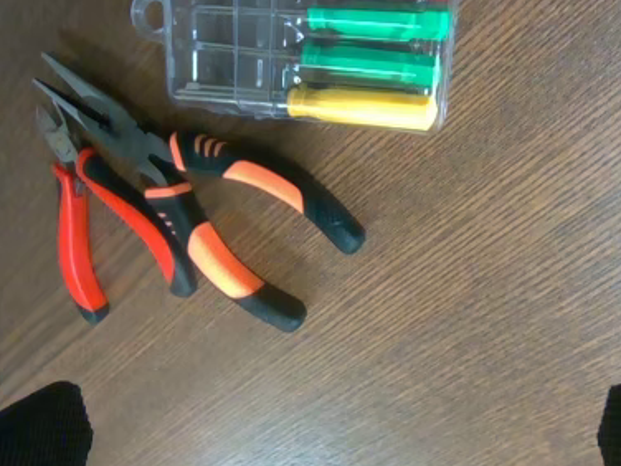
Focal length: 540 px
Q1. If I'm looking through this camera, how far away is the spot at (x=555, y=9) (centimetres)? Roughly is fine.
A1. From where the picture was taken, the spot at (x=555, y=9) is about 18 cm away.

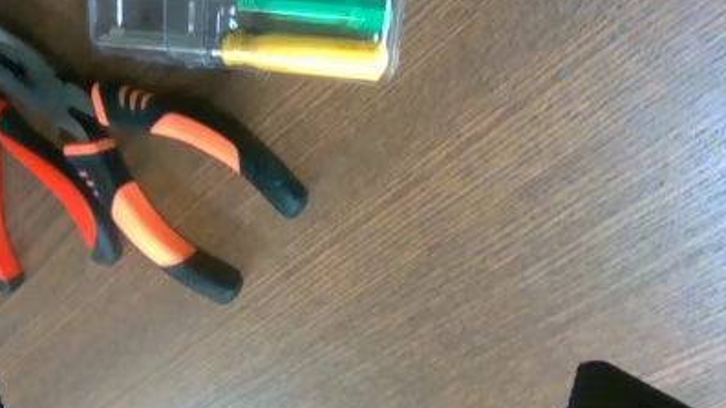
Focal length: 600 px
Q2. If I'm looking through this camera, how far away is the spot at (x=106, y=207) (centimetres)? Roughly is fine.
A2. From where the picture was taken, the spot at (x=106, y=207) is about 23 cm away.

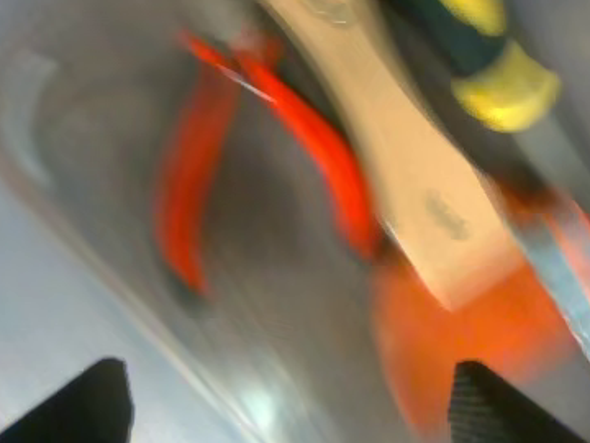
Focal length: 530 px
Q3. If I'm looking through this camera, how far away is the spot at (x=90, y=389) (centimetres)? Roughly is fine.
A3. From where the picture was taken, the spot at (x=90, y=389) is about 8 cm away.

